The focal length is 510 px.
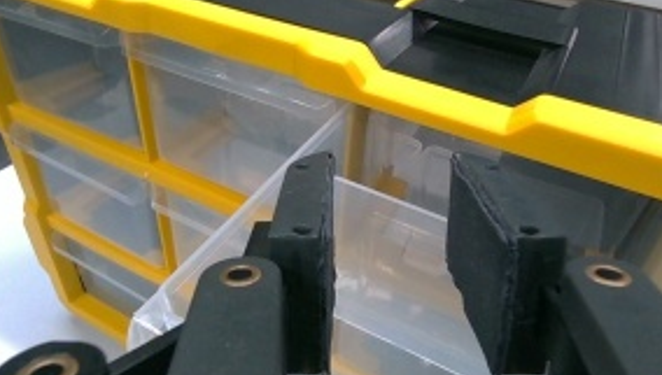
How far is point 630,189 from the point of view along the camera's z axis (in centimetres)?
16.6

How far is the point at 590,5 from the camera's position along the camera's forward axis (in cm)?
25.2

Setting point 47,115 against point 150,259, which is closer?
point 47,115

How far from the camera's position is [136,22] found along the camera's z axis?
8.83 inches

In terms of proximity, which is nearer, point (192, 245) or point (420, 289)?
point (420, 289)

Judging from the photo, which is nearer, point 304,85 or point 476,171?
point 476,171

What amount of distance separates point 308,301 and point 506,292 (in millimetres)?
31

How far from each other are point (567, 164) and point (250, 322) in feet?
0.426

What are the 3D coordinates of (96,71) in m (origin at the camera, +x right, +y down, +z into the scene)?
(-0.126, -0.063, 0.274)

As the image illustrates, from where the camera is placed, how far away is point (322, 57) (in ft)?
0.606

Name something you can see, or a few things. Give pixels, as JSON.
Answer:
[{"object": "pulled-out clear drawer", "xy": [404, 327]}]

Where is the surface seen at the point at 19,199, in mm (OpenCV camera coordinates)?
(-348, 13, 579)

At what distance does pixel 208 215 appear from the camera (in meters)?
0.281

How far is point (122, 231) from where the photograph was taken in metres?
0.350

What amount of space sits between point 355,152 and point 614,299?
14.7 centimetres

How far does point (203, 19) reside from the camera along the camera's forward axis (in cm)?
20.8

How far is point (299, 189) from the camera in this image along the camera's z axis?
9.4cm

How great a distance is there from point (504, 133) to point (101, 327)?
1.275ft
